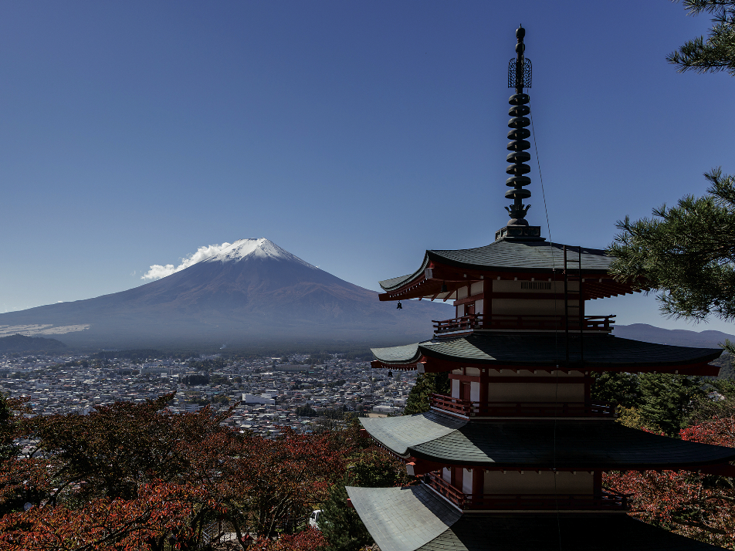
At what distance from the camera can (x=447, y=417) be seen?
1065 cm

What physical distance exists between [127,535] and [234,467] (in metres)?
8.52

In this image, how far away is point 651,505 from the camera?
1512cm

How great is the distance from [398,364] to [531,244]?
13.3 feet

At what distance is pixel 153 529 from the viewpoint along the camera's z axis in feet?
40.7

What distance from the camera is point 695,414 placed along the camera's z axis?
73.7 ft

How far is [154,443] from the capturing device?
20267mm

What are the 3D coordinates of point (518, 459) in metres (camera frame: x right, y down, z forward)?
(2.69, 3.26, 8.41)

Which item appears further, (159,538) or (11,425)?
(11,425)

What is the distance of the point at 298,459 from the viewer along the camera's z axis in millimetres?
23153

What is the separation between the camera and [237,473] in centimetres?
1921

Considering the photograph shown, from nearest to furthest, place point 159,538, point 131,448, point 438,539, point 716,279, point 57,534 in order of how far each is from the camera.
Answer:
1. point 716,279
2. point 438,539
3. point 57,534
4. point 159,538
5. point 131,448

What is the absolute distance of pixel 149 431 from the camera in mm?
21097

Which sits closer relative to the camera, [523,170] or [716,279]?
[716,279]

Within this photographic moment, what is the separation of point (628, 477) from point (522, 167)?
12.7 meters

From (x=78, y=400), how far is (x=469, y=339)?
266 ft

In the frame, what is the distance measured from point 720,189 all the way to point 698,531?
1356 cm

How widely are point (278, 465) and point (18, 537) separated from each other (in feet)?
35.9

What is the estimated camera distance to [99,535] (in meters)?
11.7

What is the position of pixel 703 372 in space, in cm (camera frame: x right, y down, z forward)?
(623, 179, 867)

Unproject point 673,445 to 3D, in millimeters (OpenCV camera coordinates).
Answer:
(5768, 3198, 8821)

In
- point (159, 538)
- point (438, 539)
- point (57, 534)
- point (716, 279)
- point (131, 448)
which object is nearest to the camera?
point (716, 279)

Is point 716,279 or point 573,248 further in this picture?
point 573,248
